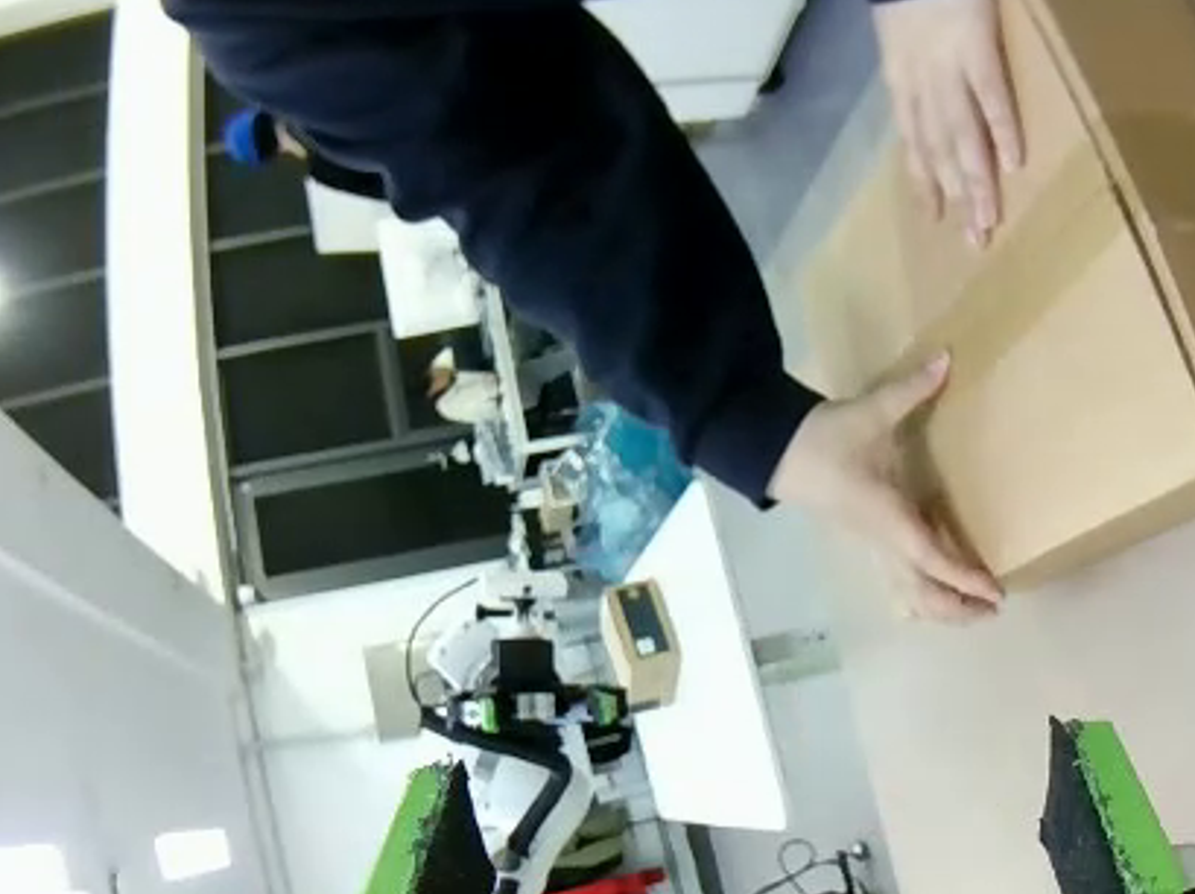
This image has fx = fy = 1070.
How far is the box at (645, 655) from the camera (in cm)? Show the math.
True size ≈ 25.8 cm
Edge pixels: (624, 584), (660, 705)
Size in the image = √((660 − 624)² + (705 − 584)²) = 126 px
Depth = focal length × true size ÷ size in the image = 1070 × 25.8 ÷ 126 = 219.1 cm
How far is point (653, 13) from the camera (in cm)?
239.9
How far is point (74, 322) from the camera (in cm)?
446.8
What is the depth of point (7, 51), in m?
4.32
